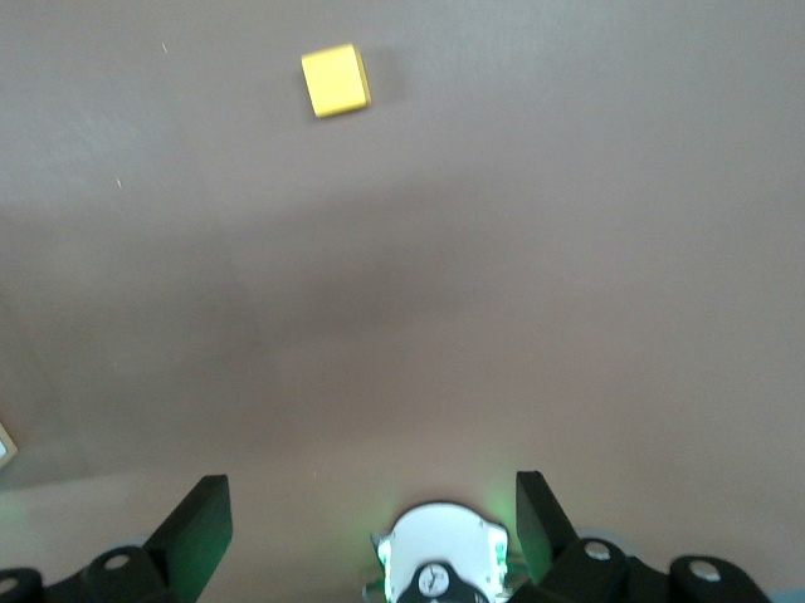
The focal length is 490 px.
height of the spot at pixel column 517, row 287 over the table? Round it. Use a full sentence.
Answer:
Relative to the table, the height of the spot at pixel column 517, row 287 is 0 cm.
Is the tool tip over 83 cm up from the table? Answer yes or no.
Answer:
no
